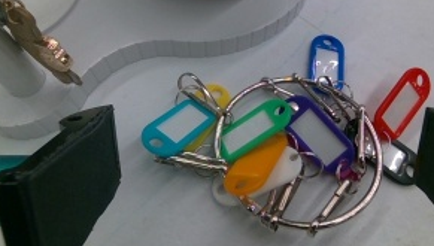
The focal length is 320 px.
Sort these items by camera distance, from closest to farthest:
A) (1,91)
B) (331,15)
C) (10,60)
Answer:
1. (10,60)
2. (1,91)
3. (331,15)

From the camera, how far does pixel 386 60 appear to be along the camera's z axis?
20.4 centimetres

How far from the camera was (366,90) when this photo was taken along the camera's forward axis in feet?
0.638

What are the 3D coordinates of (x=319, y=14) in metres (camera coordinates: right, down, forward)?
(0.072, -0.077, 0.219)

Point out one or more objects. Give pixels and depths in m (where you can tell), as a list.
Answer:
- key [30, 36]: 0.140 m
- big metal ring [379, 167]

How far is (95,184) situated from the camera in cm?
7.9

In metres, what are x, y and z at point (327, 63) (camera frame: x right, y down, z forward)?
(0.070, -0.038, 0.198)

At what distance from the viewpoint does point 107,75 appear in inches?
7.80

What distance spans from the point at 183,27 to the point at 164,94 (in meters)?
0.043

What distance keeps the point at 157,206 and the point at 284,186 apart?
65mm

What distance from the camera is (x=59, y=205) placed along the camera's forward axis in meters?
0.065

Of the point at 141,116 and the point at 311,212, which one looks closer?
the point at 311,212

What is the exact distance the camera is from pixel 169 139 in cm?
16.3

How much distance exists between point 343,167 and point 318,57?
7.4cm

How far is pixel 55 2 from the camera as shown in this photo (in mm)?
221

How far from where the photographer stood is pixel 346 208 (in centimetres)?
16.5

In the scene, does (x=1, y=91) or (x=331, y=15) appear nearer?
(x=1, y=91)
